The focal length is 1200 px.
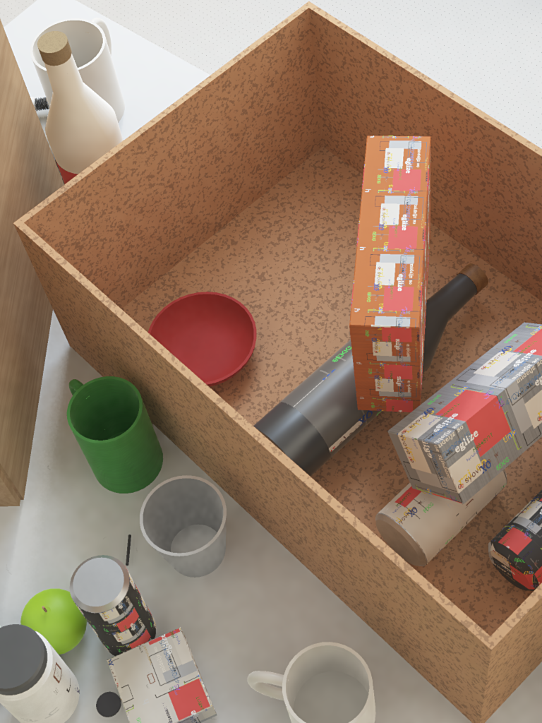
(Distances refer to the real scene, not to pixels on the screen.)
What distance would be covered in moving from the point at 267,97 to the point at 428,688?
2.109ft

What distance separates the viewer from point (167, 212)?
1.305m

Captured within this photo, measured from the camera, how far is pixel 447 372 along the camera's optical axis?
126.4 cm

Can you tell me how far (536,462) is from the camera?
119.8cm

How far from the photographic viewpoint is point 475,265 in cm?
126.8

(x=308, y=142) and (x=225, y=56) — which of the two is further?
(x=225, y=56)

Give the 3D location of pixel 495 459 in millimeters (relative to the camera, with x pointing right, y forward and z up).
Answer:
(201, 1073, -88)

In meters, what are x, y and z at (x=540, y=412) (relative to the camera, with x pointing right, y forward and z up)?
(0.248, 1.098, -0.047)

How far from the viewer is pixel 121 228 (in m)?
1.264

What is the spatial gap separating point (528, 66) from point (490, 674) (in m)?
1.912

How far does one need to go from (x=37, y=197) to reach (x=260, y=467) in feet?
1.502

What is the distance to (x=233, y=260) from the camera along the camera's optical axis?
1.371m

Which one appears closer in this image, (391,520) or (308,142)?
(391,520)

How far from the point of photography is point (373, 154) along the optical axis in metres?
1.127

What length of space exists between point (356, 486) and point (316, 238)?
318 mm

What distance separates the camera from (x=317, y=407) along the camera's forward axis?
3.842 feet

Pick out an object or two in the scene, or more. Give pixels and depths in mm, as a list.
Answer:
- mug (107, 420): 1238 mm
- coin (108, 704): 1115 mm

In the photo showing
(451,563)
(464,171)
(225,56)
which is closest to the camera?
(451,563)
